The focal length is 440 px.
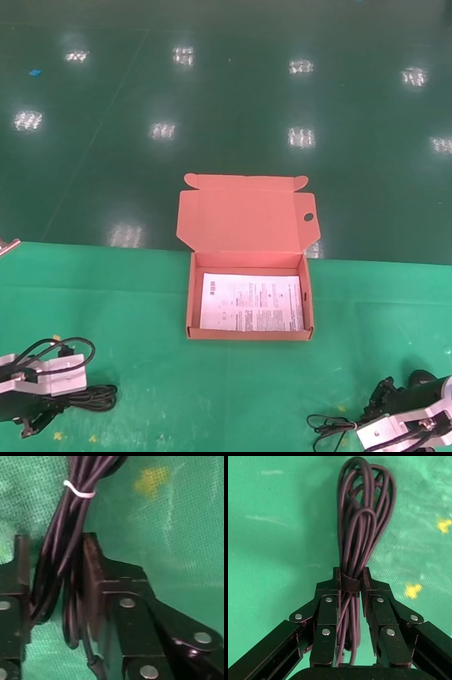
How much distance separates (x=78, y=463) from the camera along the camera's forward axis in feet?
0.455

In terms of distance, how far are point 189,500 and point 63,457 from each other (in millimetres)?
58

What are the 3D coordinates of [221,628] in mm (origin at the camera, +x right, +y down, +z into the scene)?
(50, 29, 224)

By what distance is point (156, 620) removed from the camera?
113mm

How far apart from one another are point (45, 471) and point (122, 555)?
1.95 inches

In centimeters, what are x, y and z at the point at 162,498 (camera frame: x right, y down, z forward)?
(1.9, -2.8, 18.5)

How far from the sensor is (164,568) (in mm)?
199

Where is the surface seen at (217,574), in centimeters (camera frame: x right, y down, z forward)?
(4.6, 0.3, 21.1)

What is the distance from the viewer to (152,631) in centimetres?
10.5

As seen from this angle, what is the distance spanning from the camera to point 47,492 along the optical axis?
16.5 cm

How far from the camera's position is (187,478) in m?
0.186

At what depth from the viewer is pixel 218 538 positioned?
20.4 centimetres

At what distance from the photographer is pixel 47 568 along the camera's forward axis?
5.81 inches

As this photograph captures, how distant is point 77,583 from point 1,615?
0.049 meters

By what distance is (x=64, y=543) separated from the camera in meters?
0.143

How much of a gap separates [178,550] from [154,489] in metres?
0.031
